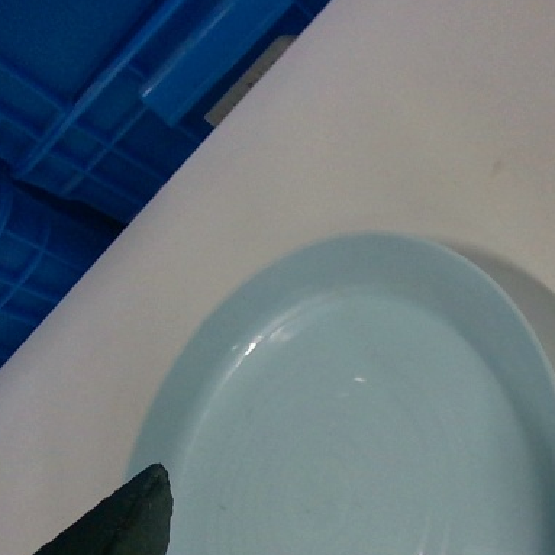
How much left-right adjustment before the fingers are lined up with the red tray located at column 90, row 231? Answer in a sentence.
No red tray in view, so I can't say.
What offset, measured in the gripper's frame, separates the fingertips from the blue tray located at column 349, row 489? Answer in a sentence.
The move is 1.3 centimeters left, 6.3 centimeters down and 6.7 centimeters forward.
